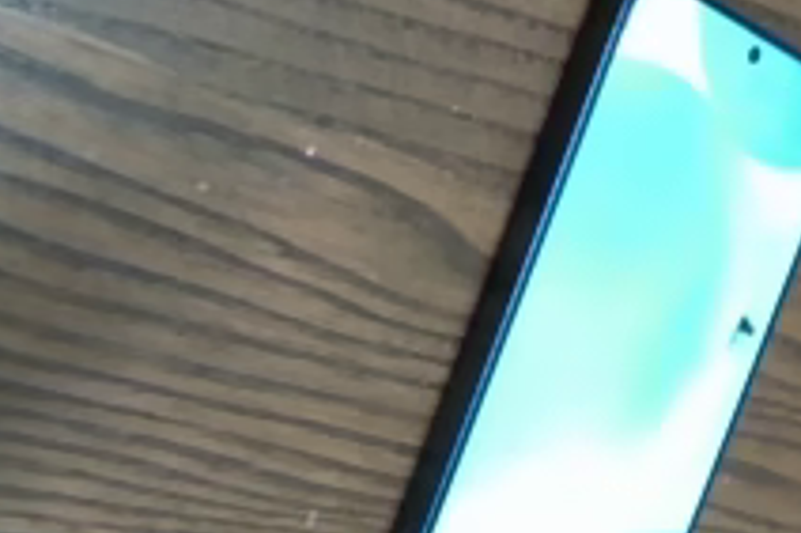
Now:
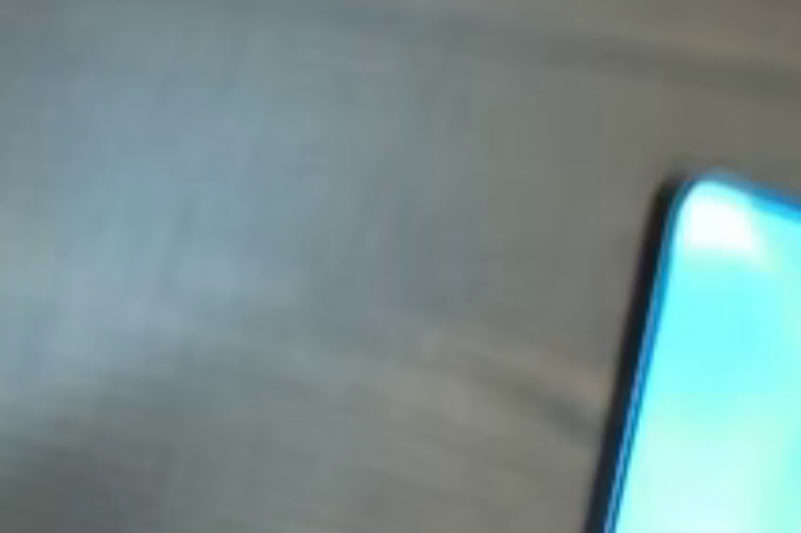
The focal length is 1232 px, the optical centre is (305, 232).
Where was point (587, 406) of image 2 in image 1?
[476, 238]
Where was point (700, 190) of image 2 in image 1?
out of view
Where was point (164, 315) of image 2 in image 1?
out of view
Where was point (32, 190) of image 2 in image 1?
out of view
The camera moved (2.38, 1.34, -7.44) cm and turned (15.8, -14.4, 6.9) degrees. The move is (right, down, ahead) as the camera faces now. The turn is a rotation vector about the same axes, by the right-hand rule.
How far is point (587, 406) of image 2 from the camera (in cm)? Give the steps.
Match in image 1: (476, 238)
Lens distortion: small
Corrected for the turn = (476, 238) rotated by (-15.8, 14.4, -6.9) degrees = (847, 558)
Disparity in x = 847 - 587 = 260 px
Pixels from centre = 847 - 305 = 542 px
Depth = (focal length · move right - pixels from centre · move ahead) / disparity = (1232 · 2.38 - 542 · (-7.44)) / 260 = (2932.16 - (-4032.48)) / 260 = 6964.64 / 260 = 26.8 cm
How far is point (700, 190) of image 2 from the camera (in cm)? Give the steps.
Match in image 1: out of view, so can't triangulate
Depth ≈ 27.2 cm
